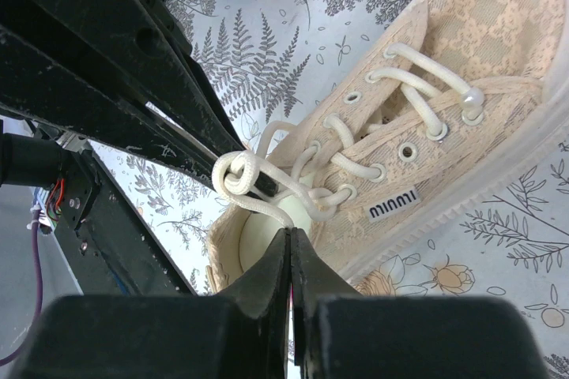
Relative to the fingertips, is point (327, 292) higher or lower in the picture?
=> Lower.
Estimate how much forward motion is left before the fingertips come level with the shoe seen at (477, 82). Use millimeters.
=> Roughly 46 mm.
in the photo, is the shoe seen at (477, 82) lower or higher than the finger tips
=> Higher.
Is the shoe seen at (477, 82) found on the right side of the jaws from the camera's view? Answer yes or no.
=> Yes.
